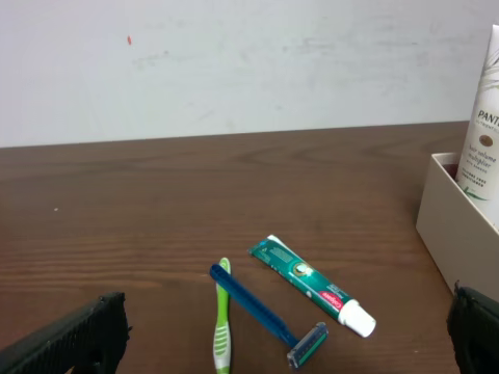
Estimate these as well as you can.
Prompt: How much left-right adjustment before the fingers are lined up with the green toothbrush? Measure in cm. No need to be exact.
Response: About 4 centimetres left, I think.

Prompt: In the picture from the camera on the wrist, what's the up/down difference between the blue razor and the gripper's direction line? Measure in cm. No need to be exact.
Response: I'd say 14 centimetres down.

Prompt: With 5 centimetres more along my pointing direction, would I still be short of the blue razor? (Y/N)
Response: Y.

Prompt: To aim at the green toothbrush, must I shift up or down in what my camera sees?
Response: Down, in its own frame.

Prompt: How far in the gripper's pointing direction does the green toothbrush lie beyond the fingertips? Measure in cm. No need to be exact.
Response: Close to 11 centimetres.

